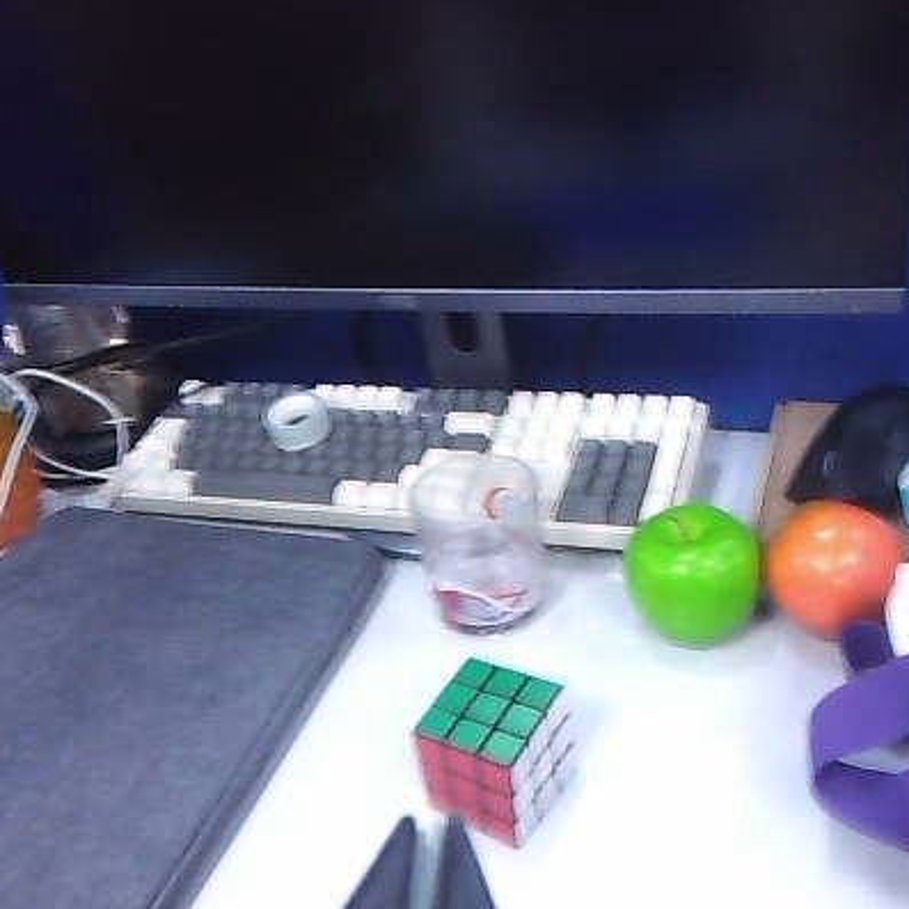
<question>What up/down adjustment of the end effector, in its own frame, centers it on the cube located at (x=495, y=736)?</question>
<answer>down 29.9 centimetres</answer>
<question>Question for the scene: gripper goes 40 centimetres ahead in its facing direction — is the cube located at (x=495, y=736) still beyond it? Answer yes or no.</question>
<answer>no</answer>
